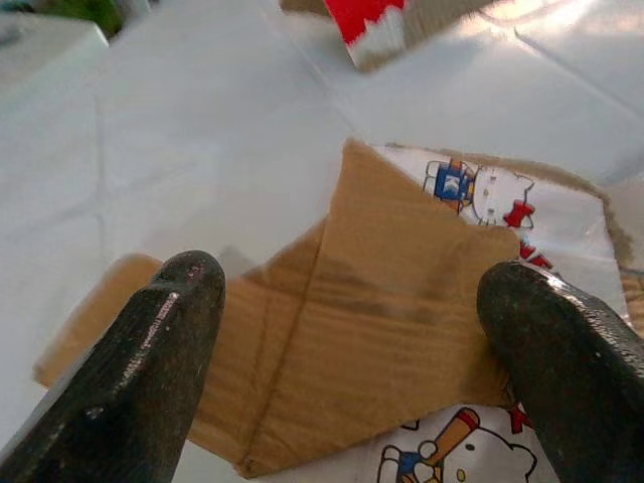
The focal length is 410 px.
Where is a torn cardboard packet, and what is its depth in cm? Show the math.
Location: (353, 302)
Endpoints: (242, 273), (459, 402)
Size in the image = √((459 − 242)² + (402 − 273)²) = 252 px
Physical size ≈ 6.8 cm
Distance = focal length × physical size ÷ size in the image = 410 × 6.8 ÷ 252 = 11.1 cm
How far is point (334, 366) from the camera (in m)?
0.098
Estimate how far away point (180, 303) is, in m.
0.075
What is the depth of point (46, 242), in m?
0.164
